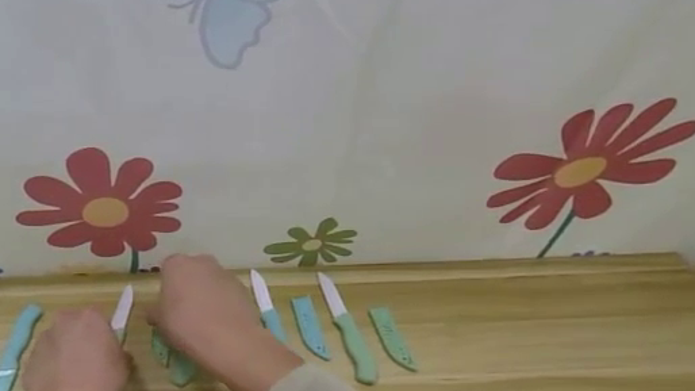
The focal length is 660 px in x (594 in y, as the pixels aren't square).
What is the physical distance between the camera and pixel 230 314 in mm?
484

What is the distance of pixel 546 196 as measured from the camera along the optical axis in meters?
0.694

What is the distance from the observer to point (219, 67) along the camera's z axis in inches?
19.68

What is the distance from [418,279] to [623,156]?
210mm

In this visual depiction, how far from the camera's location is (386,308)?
2.195 feet

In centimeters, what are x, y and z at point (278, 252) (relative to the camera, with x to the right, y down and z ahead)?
(-6.8, 6.2, 68.1)

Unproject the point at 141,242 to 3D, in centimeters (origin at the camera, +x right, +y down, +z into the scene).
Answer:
(-19.6, 4.6, 62.2)

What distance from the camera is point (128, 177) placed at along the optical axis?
553mm

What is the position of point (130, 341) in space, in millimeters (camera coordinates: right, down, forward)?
(-198, 147, 581)

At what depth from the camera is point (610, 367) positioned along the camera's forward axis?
0.655 m

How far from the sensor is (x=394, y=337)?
0.640 m

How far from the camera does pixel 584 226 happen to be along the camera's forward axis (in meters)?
0.759

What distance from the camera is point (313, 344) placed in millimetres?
618

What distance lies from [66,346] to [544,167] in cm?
44.8
